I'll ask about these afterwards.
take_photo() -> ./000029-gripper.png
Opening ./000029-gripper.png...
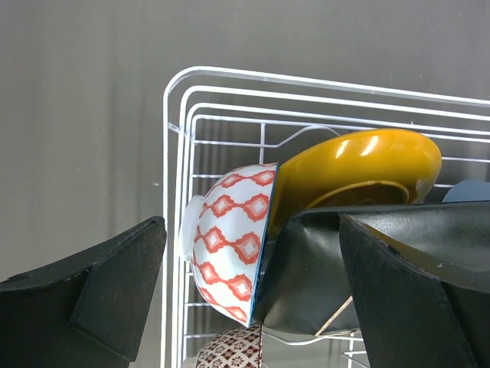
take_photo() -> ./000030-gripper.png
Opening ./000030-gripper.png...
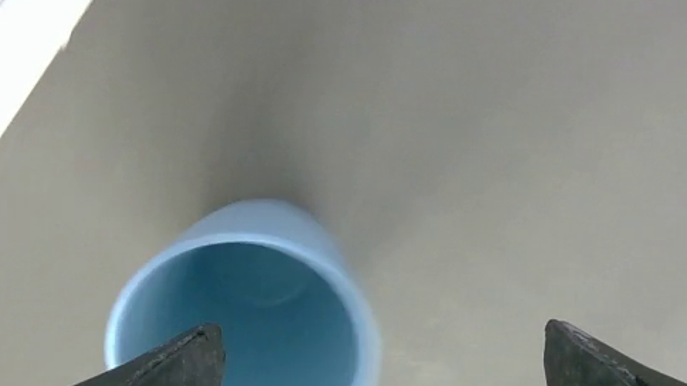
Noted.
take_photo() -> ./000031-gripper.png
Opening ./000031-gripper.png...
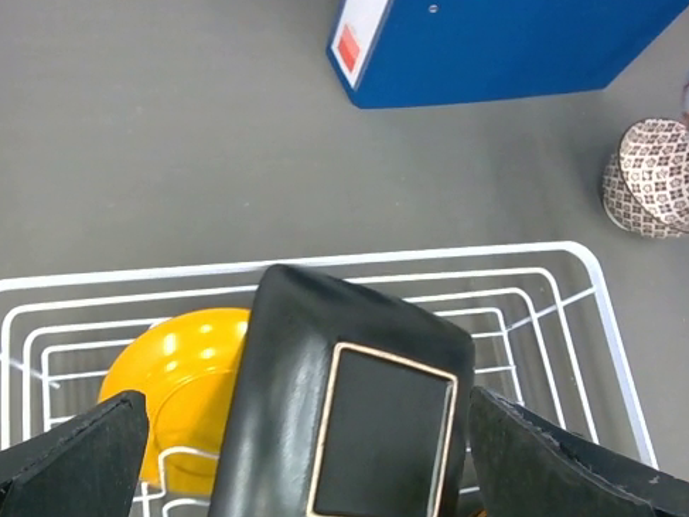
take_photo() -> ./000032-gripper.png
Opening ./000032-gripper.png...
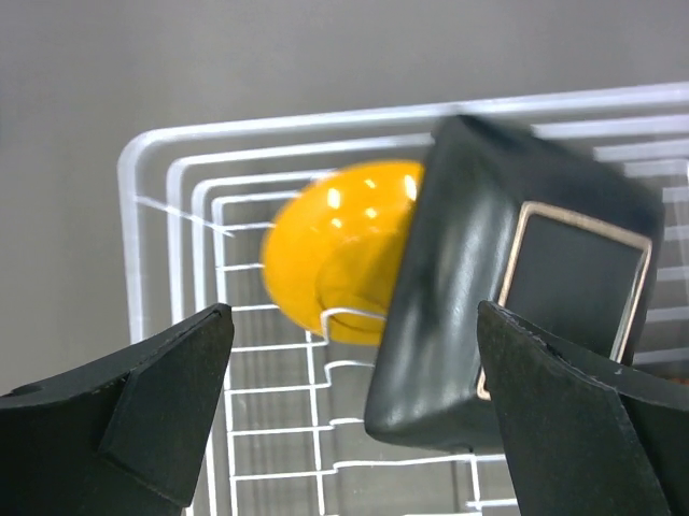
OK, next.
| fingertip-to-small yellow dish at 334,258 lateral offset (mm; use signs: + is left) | 11 |
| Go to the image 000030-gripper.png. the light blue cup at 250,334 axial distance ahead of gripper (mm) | 54 |
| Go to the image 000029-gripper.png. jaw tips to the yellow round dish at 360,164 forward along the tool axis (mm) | 51 |
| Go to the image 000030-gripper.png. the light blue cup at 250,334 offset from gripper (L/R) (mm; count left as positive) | 59 |
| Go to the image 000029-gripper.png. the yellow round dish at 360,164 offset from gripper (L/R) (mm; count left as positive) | -69 |
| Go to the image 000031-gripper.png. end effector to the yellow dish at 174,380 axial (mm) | 104 |
